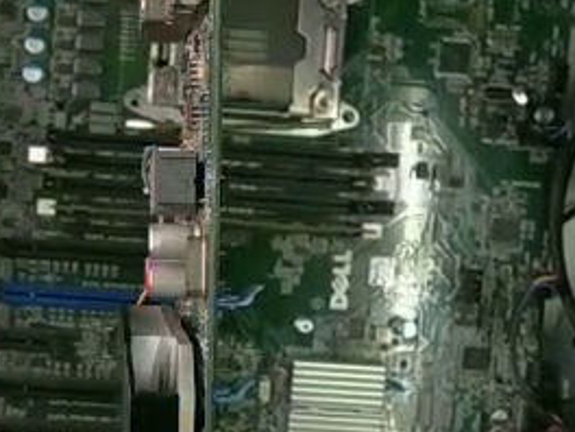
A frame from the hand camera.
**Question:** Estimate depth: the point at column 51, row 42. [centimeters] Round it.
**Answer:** 37 centimeters

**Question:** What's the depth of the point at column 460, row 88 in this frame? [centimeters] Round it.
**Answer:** 40 centimeters

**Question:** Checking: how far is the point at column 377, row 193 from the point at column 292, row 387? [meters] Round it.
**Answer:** 0.09 meters

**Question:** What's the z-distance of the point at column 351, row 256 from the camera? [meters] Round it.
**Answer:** 0.39 meters

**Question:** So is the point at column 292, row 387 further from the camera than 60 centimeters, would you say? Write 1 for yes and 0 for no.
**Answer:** 0

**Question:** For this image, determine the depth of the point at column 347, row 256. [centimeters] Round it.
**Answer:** 39 centimeters

